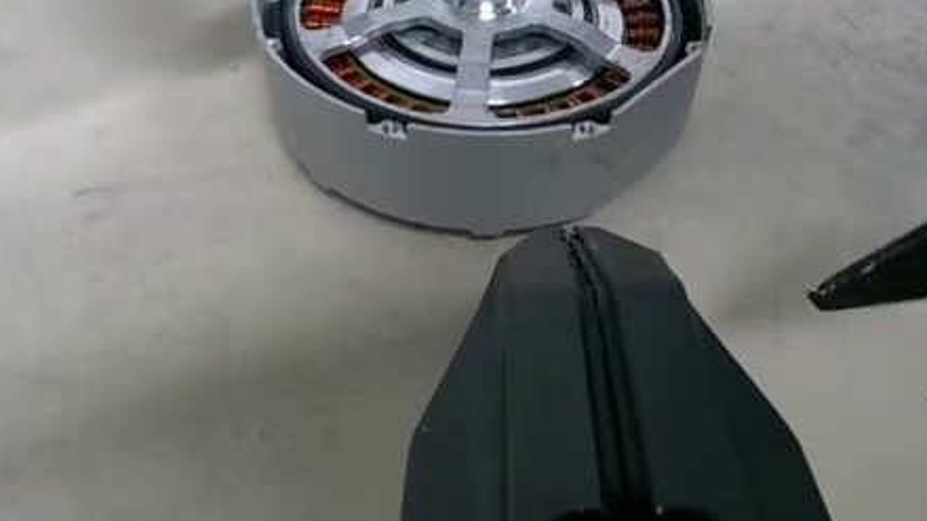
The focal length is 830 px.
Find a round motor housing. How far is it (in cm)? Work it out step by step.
Position in the image: (472, 81)
Opposite edges: (275, 100), (707, 14)
Size in the image = √((707 − 275)² + (100 − 14)²) = 440 px
Real size ≈ 8.9 cm
Depth = focal length × real size / size in the image = 830 × 8.9 / 440 = 16.8 cm
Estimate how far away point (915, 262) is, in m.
0.104
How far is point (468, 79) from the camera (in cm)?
15.5
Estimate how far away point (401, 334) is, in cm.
14.7
